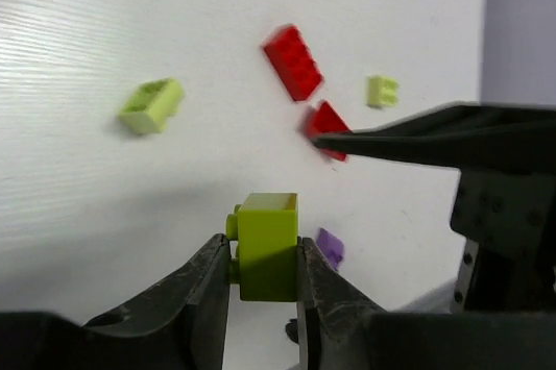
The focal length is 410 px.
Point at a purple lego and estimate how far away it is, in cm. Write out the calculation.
Position in the image: (332, 247)
Edges: (319, 229), (341, 261)
Apparent size = √((341 - 319)² + (261 - 229)²) = 39 px
Physical size ≈ 4.3 cm
Depth = focal length × physical size / apparent size = 410 × 4.3 / 39 = 45.2 cm
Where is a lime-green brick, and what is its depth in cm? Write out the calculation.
Position in the image: (383, 89)
Edges: (382, 76), (382, 106)
Apparent size = 106 - 76 = 30 px
Physical size ≈ 3.4 cm
Depth = focal length × physical size / apparent size = 410 × 3.4 / 30 = 46.5 cm
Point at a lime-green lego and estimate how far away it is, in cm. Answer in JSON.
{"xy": [153, 102], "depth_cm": 25.9}
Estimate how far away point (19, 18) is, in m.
0.244
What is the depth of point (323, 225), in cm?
45.6
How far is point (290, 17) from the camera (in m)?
0.390
